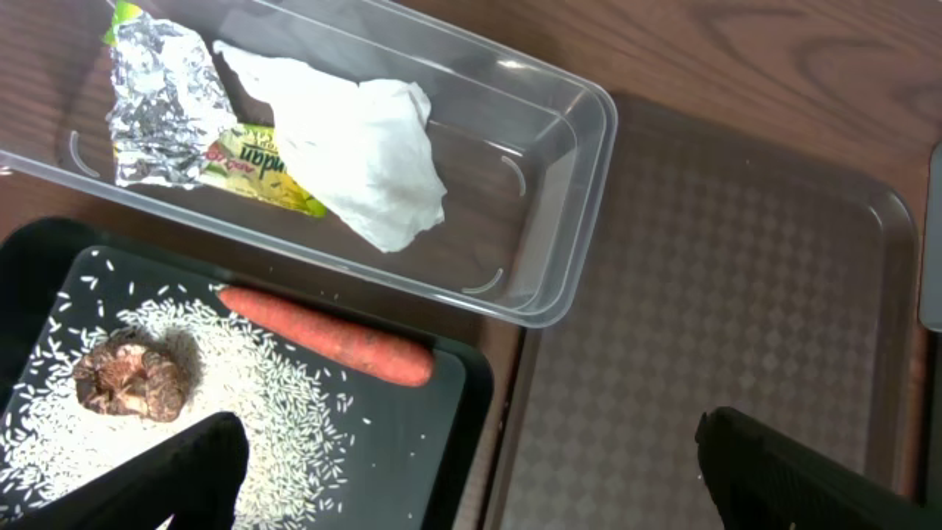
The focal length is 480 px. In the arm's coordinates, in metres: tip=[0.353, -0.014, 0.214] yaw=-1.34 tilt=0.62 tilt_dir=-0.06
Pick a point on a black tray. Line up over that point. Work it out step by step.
Black tray: at (417, 442)
Where the gripper would land: (407, 364)
Offset right in the picture ≈ 0.009 m
Offset up in the picture ≈ -0.052 m
Picture right, in the arm's axes = (cos(yaw), sin(yaw)) = (cos(-1.34), sin(-1.34)) = (0.229, -0.973)
Picture up, in the arm's axes = (-sin(yaw), cos(yaw)) = (0.973, 0.229)
Move = offset right · picture right + offset up · picture up = 0.009 · (0.229, -0.973) + (-0.052) · (0.973, 0.229) = (-0.049, -0.021) m
Goal = tip + move = (0.353, -0.014) + (-0.049, -0.021) = (0.304, -0.035) m
Distance to move = √((-0.049)² + (-0.021)²) = 0.053 m
Already lined up (within 0.02 m)? 0.053 ≥ 0.02, so no
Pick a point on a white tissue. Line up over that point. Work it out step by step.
White tissue: at (351, 140)
Where the gripper would land: (407, 364)
Offset right in the picture ≈ -0.039 m
Offset up in the picture ≈ 0.133 m
Picture right, in the arm's axes = (cos(yaw), sin(yaw)) = (cos(-1.34), sin(-1.34)) = (0.229, -0.973)
Picture up, in the arm's axes = (-sin(yaw), cos(yaw)) = (0.973, 0.229)
Move = offset right · picture right + offset up · picture up = -0.039 · (0.229, -0.973) + 0.133 · (0.973, 0.229) = (0.120, 0.068) m
Goal = tip + move = (0.353, -0.014) + (0.120, 0.068) = (0.473, 0.054) m
Distance to move = √(0.120² + 0.068²) = 0.138 m
Already lined up (within 0.02 m)? 0.138 ≥ 0.02, so no
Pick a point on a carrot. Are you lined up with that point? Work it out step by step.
Carrot: at (355, 345)
Where the gripper would land: (407, 364)
Offset right in the picture ≈ -0.031 m
Offset up in the picture ≈ 0.010 m
Picture right, in the arm's axes = (cos(yaw), sin(yaw)) = (cos(-1.34), sin(-1.34)) = (0.229, -0.973)
Picture up, in the arm's axes = (-sin(yaw), cos(yaw)) = (0.973, 0.229)
Move = offset right · picture right + offset up · picture up = -0.031 · (0.229, -0.973) + 0.010 · (0.973, 0.229) = (0.003, 0.032) m
Goal = tip + move = (0.353, -0.014) + (0.003, 0.032) = (0.356, 0.018) m
Distance to move = √(0.003² + 0.032²) = 0.032 m
Lined up (within 0.02 m)? 0.032 ≥ 0.02, so no
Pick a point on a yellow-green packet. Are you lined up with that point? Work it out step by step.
Yellow-green packet: at (243, 170)
Where the gripper would land: (407, 364)
Offset right in the picture ≈ -0.103 m
Offset up in the picture ≈ 0.114 m
Picture right, in the arm's axes = (cos(yaw), sin(yaw)) = (cos(-1.34), sin(-1.34)) = (0.229, -0.973)
Picture up, in the arm's axes = (-sin(yaw), cos(yaw)) = (0.973, 0.229)
Move = offset right · picture right + offset up · picture up = -0.103 · (0.229, -0.973) + 0.114 · (0.973, 0.229) = (0.087, 0.126) m
Goal = tip + move = (0.353, -0.014) + (0.087, 0.126) = (0.440, 0.112) m
Distance to move = √(0.087² + 0.126²) = 0.153 m
Lined up (within 0.02 m)? 0.153 ≥ 0.02, so no
